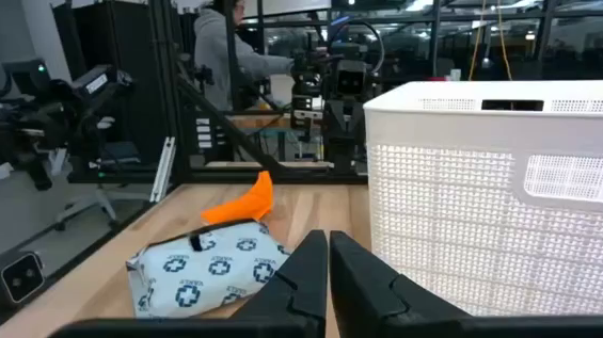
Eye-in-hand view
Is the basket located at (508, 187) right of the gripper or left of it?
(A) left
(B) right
B
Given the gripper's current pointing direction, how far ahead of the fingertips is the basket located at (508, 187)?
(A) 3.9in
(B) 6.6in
A
